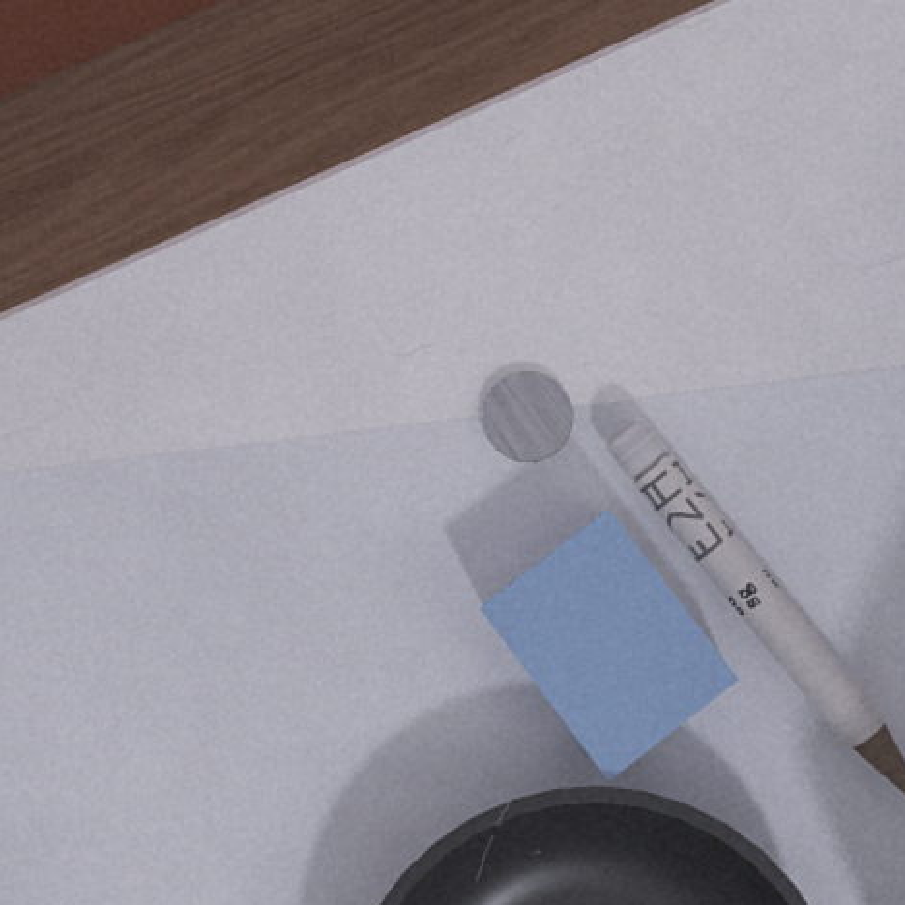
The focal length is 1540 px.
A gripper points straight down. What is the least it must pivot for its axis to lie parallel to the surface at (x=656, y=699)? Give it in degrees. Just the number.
90
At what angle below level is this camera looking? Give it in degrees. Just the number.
85
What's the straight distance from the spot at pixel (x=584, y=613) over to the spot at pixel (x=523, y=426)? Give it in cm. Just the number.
4
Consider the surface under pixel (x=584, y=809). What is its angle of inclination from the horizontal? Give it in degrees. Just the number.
54
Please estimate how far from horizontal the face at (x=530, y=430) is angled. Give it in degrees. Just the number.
0
